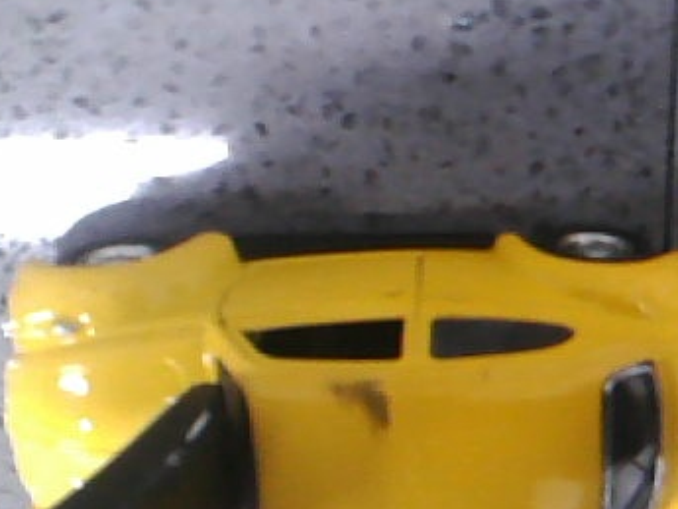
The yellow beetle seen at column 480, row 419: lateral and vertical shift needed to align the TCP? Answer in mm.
2 mm left, then 7 mm up
